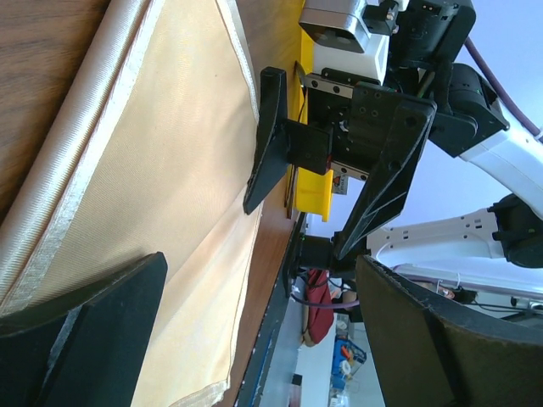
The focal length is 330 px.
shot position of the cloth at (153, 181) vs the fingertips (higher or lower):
higher
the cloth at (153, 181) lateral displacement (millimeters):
left 46
